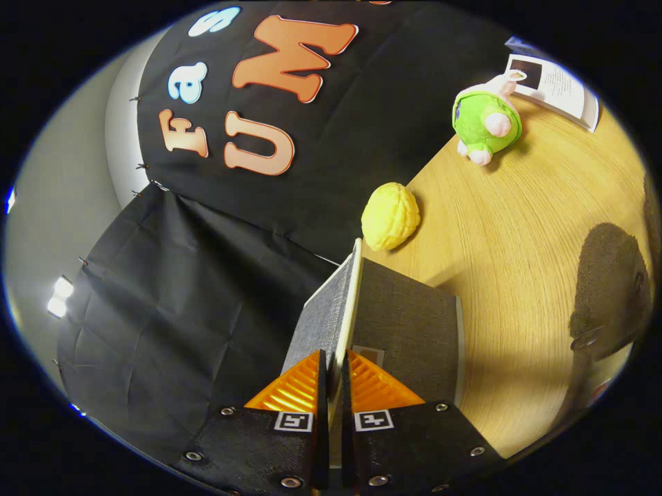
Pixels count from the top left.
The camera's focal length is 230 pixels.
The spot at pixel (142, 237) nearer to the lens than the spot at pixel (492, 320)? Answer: no
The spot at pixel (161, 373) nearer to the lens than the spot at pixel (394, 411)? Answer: no
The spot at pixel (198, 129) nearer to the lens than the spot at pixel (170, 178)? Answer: yes
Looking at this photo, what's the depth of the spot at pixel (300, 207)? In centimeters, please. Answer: approximately 96.1 cm
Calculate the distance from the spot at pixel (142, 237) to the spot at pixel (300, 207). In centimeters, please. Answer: approximately 91.5 cm
